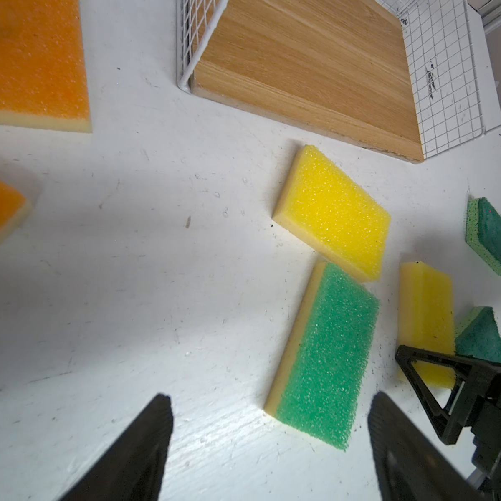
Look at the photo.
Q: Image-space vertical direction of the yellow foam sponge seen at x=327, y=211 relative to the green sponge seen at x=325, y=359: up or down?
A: up
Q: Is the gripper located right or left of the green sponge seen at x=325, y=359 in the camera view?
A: left
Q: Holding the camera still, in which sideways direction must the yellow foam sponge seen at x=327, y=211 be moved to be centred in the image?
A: left
